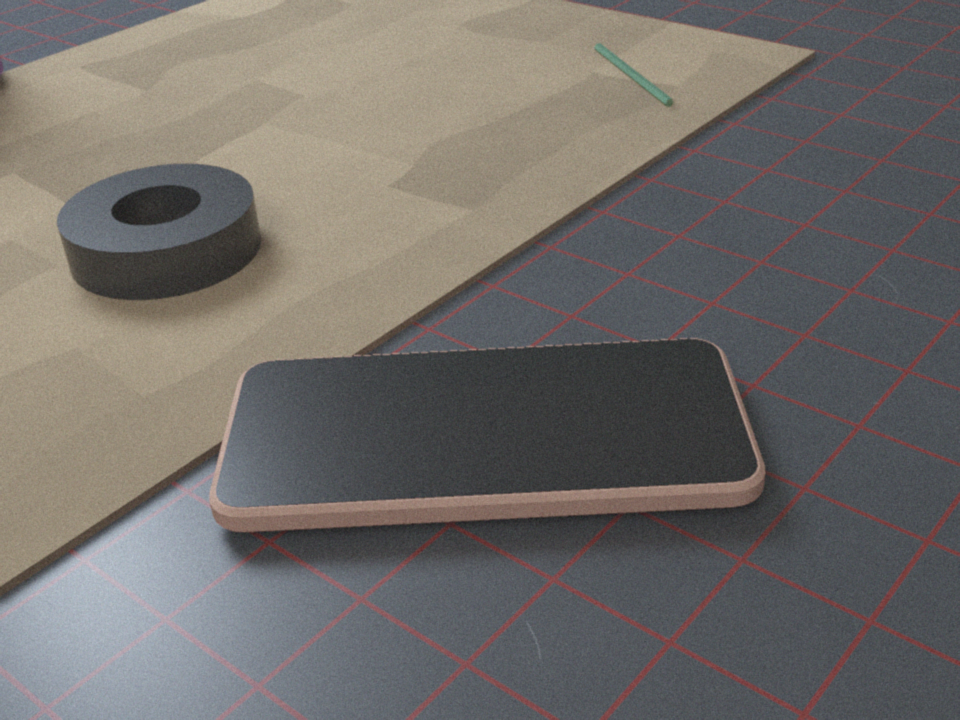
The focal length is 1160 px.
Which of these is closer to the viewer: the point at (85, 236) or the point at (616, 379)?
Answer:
the point at (616, 379)
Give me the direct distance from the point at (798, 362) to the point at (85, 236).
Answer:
24.2 cm
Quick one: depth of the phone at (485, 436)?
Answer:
31.7 cm
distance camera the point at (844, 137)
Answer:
49.1 cm
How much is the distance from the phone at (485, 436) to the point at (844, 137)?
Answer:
25.8 cm
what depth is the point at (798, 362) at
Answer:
35.8 cm
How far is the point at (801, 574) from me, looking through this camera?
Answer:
28.5 cm
